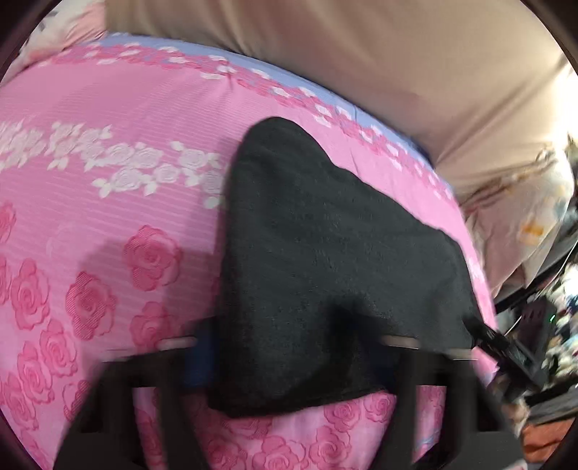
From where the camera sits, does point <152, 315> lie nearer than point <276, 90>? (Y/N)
Y

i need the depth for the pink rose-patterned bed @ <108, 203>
11.1 cm

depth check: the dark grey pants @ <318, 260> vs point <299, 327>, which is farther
the dark grey pants @ <318, 260>

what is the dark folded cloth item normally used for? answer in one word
wearing

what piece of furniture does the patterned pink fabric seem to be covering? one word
bed

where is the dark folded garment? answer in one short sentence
it's lying on the pink floral sheet.

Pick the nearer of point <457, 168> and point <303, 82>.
point <303, 82>

